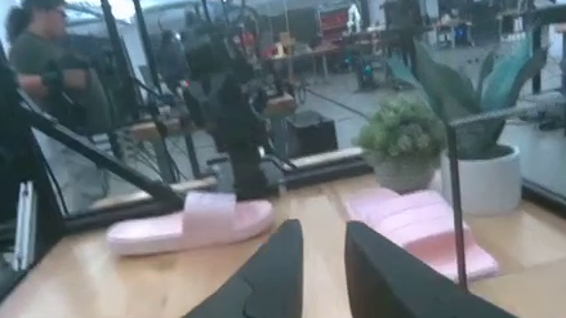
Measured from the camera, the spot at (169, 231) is 602 mm away.
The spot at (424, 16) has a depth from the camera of 3933 mm.
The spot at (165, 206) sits 749 mm from the camera.
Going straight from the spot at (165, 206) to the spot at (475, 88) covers 530 mm.
